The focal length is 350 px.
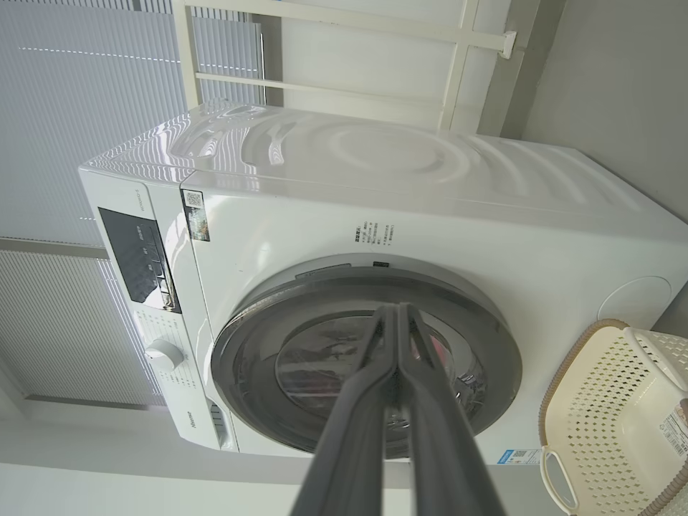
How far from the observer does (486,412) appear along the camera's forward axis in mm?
479

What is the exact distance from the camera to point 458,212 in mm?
395

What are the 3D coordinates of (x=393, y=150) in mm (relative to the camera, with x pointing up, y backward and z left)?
(174, -554, -79)

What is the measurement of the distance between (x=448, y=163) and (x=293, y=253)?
277 mm

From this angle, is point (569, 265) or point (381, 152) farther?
point (381, 152)

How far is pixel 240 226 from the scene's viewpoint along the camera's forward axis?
0.435m

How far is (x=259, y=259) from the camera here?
45.8 centimetres

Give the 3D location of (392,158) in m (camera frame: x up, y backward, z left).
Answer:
(0.153, -0.528, -0.074)

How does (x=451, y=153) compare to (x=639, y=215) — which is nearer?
(x=639, y=215)

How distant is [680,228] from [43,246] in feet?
5.506

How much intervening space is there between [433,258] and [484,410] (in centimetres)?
24.1

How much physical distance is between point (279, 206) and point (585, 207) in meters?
0.386

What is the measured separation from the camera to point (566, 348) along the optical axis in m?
0.475

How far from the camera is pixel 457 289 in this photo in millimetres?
389

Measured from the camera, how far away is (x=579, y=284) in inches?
16.24

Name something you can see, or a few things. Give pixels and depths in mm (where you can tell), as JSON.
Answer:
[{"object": "door", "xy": [502, 357], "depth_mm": 419}, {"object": "basket", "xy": [652, 430]}]

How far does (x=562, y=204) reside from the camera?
1.383 ft
